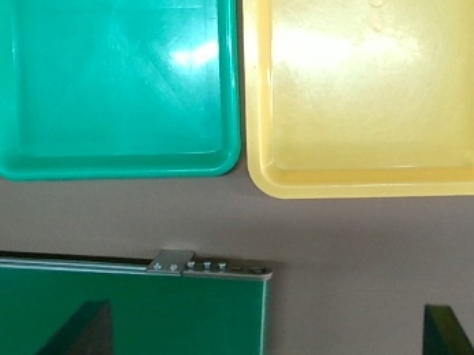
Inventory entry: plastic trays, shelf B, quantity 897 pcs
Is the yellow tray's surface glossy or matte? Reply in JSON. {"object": "yellow tray", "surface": "glossy"}
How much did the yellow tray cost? Can't tell from the photo.
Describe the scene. Two empty plastic trays, one green and one yellow, sit side by side on a plain greyish-brown surface. Below the green one is part of a dark green panel with a metal edge and a small metal fitting with screws. Dark gripper tips show at the bottom of the view.
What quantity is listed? 897 pcs
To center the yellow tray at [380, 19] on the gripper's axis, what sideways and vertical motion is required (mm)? right by 88 mm and up by 121 mm
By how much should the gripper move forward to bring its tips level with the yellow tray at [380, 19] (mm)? 389 mm
